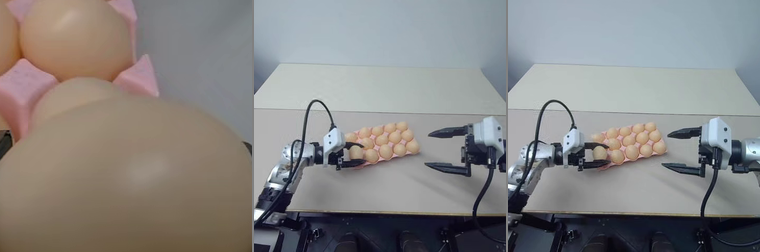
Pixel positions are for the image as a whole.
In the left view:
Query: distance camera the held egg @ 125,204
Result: approx. 6.2 cm
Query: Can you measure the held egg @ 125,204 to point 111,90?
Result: approx. 6.7 cm
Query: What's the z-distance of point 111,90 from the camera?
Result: approx. 12.6 cm
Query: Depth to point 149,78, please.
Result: approx. 14.2 cm
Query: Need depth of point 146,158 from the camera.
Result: approx. 6.5 cm
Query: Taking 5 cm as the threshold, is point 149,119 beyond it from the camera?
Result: yes
